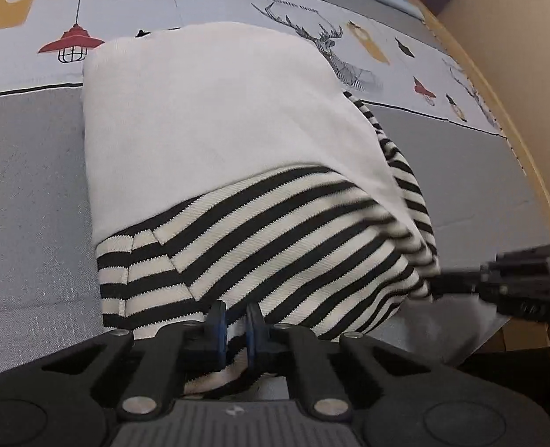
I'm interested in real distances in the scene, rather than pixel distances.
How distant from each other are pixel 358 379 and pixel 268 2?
0.58 metres

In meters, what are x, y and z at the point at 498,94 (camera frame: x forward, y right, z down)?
(1.086, 0.977, -0.549)

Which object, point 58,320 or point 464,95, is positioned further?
point 464,95

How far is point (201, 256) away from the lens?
0.16 meters

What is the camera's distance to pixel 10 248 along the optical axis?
171mm

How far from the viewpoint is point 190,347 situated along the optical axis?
9.4 cm

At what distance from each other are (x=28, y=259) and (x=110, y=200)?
86 mm

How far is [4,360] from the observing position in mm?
141

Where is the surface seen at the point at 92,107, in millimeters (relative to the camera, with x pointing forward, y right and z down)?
(183, -119, -79)

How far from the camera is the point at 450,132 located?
1.838ft

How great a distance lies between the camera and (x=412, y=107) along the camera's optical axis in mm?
520

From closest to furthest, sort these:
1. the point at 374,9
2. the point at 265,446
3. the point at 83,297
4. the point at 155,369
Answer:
the point at 265,446 → the point at 155,369 → the point at 83,297 → the point at 374,9

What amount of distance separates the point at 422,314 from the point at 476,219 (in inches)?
9.77

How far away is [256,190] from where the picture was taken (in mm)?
175

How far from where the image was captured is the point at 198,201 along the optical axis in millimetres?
166

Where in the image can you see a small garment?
(225, 113)

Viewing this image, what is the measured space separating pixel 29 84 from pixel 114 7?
0.580ft

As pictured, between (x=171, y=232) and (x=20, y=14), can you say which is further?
(x=20, y=14)
